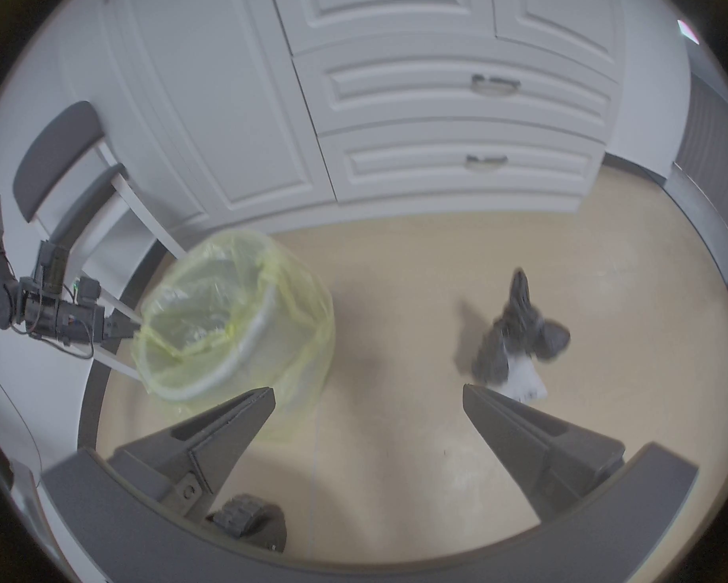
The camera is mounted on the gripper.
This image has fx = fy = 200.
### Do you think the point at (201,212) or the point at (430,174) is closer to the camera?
the point at (430,174)

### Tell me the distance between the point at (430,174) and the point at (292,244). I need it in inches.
17.3in

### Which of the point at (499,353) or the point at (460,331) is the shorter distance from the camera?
the point at (499,353)

